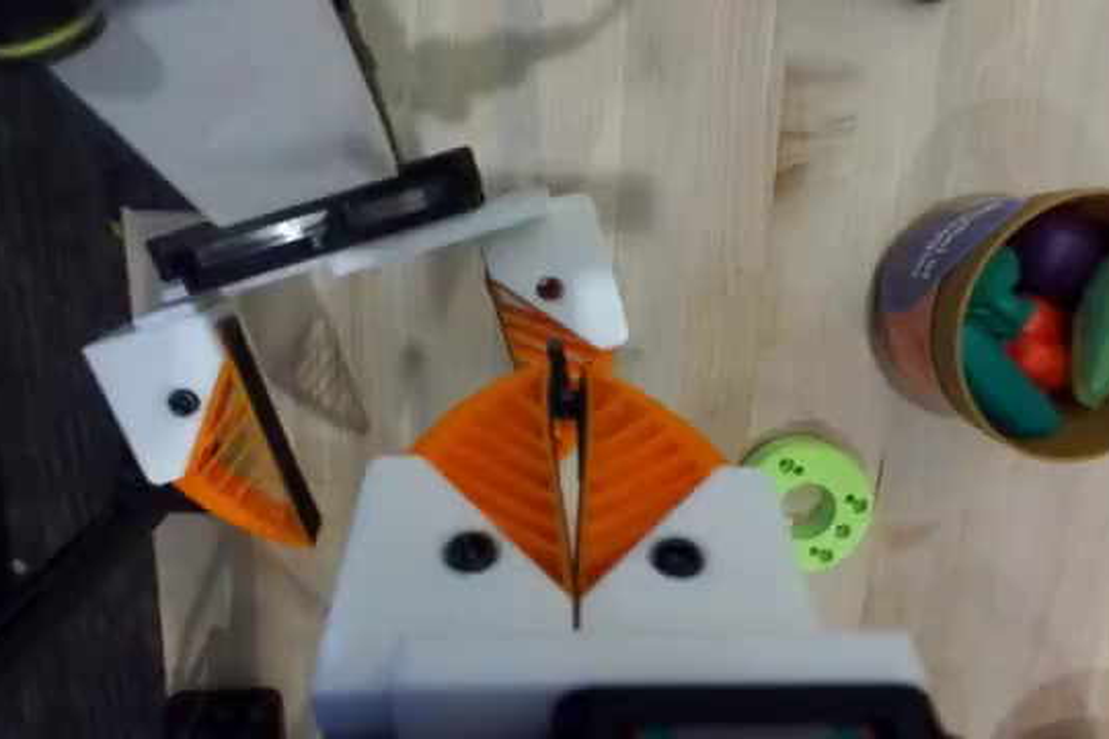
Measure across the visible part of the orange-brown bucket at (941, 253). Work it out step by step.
True size ≈ 13.7 cm
Edges: (1038, 196), (1038, 456)
Size in the image = 456 - 196 = 260 px
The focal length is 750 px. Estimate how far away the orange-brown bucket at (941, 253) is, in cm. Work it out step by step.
Depth = focal length * true size / size in the image = 750 * 13.7 / 260 = 39.5 cm
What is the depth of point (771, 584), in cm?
13.0
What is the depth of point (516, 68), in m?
0.405
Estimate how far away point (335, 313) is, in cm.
42.6
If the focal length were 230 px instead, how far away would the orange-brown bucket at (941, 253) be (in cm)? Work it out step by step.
Depth = focal length * true size / size in the image = 230 * 13.7 / 260 = 12.1 cm
